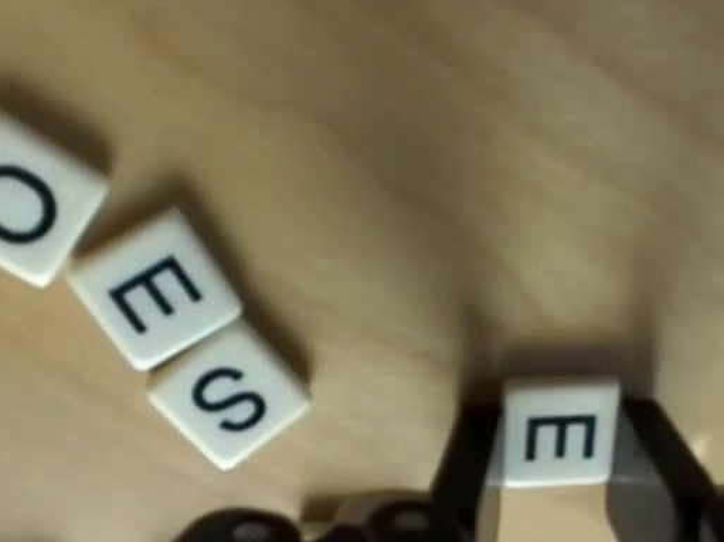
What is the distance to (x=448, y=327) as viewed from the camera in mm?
159

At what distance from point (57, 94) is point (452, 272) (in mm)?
61

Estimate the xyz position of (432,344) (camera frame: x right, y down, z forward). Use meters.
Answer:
(0.011, 0.011, 0.159)

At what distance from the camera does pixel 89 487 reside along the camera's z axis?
162mm

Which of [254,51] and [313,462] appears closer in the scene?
[254,51]

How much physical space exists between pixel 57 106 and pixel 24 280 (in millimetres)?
26

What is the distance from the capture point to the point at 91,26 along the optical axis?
0.139 meters

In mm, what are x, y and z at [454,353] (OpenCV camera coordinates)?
(14, 13, 160)

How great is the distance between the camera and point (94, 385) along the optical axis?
0.511 feet

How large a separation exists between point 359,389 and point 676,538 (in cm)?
5.4

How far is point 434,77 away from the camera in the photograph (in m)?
0.145

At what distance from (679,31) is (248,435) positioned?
3.35 inches

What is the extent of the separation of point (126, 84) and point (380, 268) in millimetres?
44

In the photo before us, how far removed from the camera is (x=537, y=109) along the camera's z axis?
14.8 centimetres

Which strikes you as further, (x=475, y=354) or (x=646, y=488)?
(x=475, y=354)

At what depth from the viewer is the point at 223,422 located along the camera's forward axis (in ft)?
0.511

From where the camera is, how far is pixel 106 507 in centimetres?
16.3

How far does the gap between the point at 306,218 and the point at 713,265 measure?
0.063 m

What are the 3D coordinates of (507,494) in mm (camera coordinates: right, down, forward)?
(19, 29, 131)

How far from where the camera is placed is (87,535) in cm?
16.5

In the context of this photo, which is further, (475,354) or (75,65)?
(475,354)
